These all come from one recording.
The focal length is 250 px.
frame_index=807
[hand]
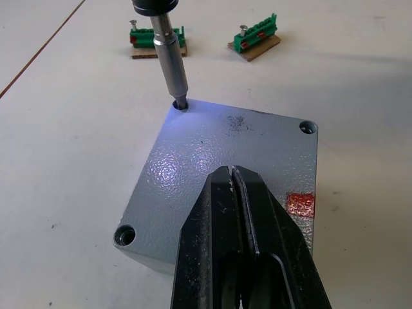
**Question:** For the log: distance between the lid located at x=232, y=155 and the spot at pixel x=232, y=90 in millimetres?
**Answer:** 108 mm

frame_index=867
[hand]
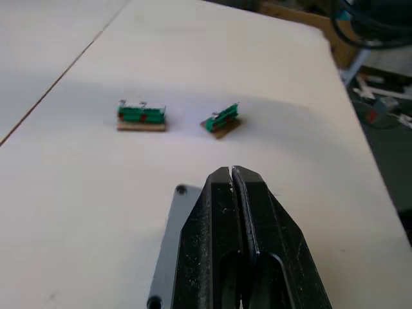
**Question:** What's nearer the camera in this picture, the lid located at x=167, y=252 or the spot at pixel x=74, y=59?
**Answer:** The lid located at x=167, y=252.

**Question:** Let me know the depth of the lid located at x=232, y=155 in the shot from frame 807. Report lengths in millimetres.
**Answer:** About 108 mm from the camera.

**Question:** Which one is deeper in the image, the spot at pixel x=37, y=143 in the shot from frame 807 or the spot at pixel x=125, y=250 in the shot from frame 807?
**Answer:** The spot at pixel x=37, y=143 in the shot from frame 807 sits farther back.

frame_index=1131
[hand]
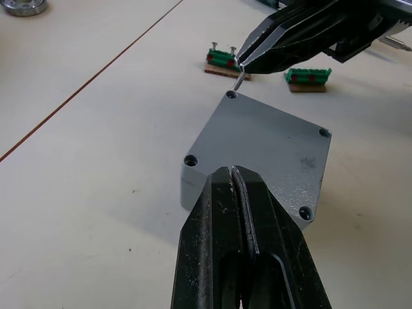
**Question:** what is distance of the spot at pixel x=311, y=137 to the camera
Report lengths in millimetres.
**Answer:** The depth is 162 mm.

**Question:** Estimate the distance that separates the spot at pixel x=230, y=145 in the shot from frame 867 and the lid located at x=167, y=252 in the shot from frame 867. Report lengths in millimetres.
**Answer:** About 155 mm.

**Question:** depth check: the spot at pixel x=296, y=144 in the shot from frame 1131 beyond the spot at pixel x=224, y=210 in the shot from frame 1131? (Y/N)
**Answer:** Y

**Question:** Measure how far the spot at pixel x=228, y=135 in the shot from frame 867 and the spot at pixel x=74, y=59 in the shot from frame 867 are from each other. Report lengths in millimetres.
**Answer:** Somewhere around 218 mm.

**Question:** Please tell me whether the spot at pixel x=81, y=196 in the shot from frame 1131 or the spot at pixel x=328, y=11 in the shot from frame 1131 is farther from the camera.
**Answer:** The spot at pixel x=81, y=196 in the shot from frame 1131 is the more distant one.

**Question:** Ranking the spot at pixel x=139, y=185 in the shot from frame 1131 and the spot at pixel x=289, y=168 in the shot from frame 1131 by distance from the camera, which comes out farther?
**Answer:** Looks like the spot at pixel x=139, y=185 in the shot from frame 1131.

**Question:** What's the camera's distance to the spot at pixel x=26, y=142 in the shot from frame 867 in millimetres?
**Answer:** About 226 mm from the camera.

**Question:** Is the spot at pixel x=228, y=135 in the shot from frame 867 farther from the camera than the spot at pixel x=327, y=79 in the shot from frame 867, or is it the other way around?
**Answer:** The spot at pixel x=327, y=79 in the shot from frame 867, by depth.

